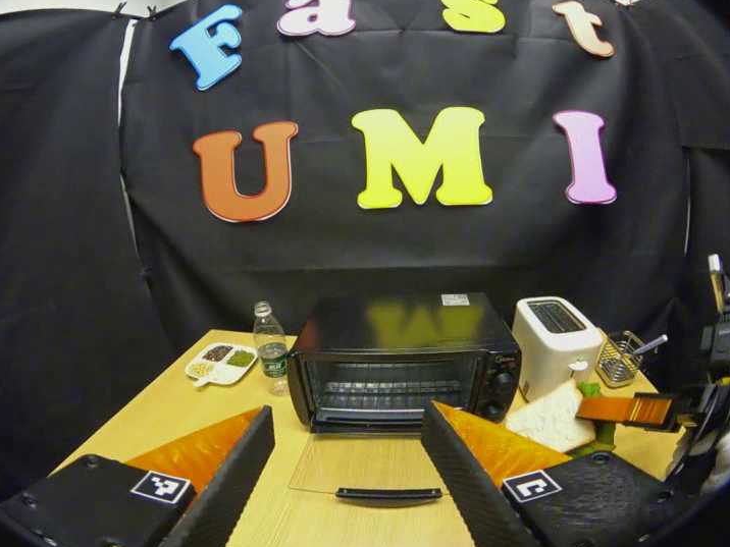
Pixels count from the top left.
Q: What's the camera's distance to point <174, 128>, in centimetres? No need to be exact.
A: 72 centimetres
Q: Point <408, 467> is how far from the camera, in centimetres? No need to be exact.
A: 39 centimetres
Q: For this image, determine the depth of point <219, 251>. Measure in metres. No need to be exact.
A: 0.84 metres
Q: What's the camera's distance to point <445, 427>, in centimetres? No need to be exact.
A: 12 centimetres
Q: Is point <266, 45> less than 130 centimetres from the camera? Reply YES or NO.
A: YES
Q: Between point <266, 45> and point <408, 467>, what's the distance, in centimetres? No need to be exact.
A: 111 centimetres
